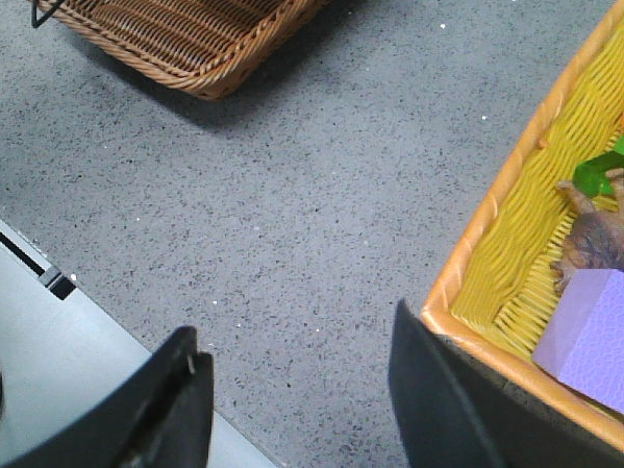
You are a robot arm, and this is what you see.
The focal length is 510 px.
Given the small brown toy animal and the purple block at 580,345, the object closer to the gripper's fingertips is the purple block.
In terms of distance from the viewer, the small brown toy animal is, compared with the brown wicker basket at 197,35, closer.
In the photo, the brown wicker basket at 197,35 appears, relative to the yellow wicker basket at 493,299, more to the left.
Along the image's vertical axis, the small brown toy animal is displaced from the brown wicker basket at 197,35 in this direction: down.
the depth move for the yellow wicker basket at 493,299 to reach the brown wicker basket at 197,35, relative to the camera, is farther
